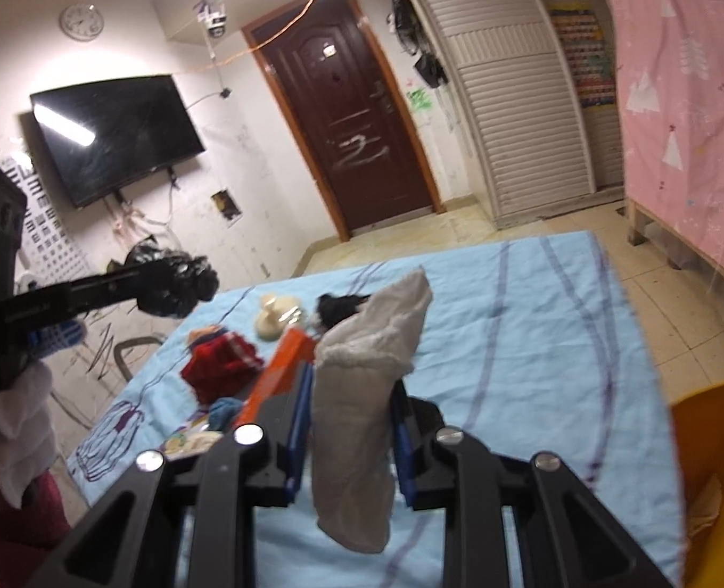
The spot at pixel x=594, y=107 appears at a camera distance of 142 centimetres.
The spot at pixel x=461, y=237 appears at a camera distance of 207 centimetres.
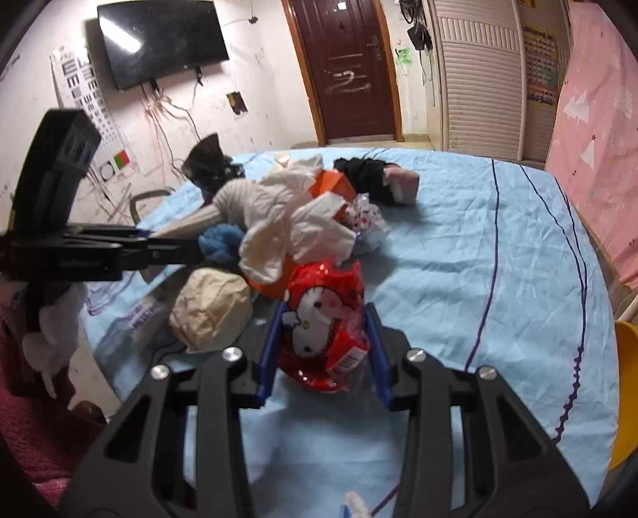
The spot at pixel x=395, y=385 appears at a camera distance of 7 centimetres.
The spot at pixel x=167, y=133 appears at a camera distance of 99 centimetres.
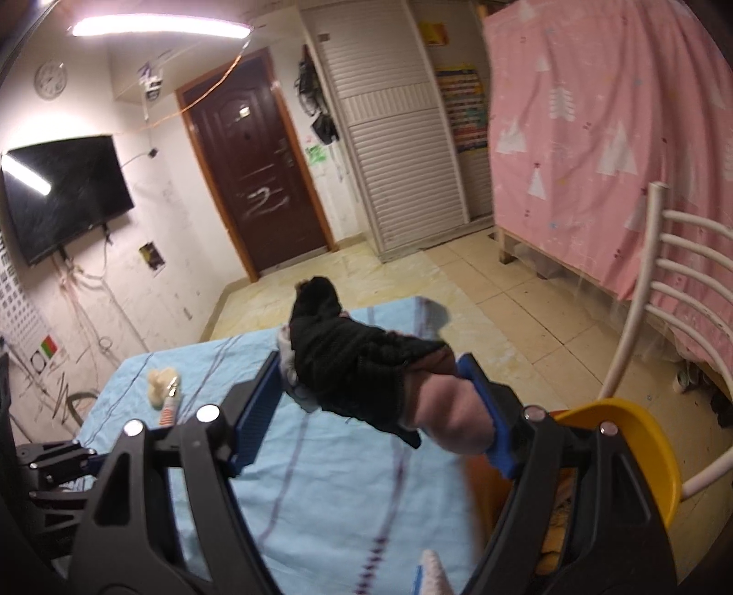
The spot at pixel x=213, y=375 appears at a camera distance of 30 centimetres.
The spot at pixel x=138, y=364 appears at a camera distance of 37 centimetres.
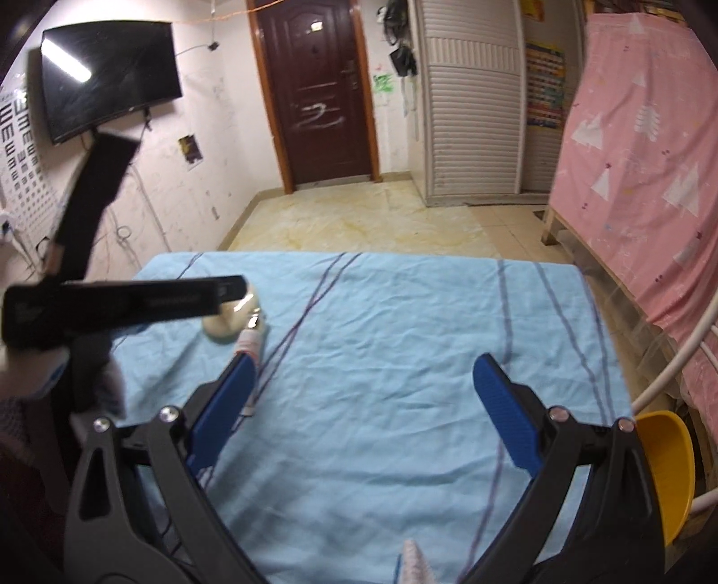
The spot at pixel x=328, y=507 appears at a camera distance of 11 centimetres.
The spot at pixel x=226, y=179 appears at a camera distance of 187 centimetres.
